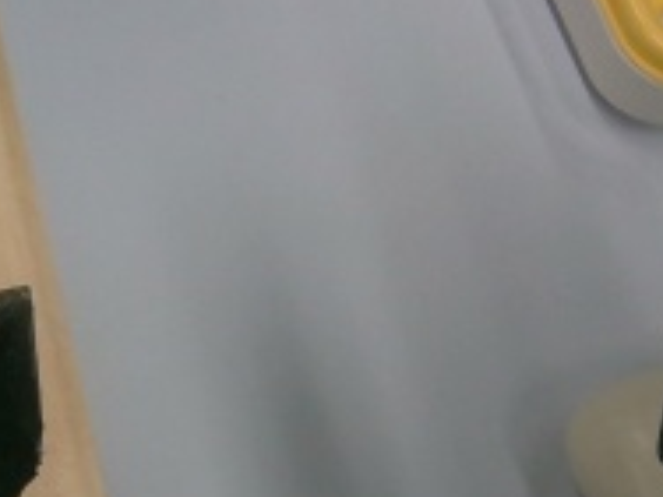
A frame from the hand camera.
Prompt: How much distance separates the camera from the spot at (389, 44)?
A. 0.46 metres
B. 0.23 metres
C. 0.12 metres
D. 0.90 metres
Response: B. 0.23 metres

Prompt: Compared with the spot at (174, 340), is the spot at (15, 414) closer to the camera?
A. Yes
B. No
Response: A. Yes

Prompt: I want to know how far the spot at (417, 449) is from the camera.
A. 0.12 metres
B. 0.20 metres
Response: B. 0.20 metres

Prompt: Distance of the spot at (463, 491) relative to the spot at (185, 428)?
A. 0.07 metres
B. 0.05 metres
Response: A. 0.07 metres

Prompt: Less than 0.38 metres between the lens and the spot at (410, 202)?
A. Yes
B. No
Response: A. Yes

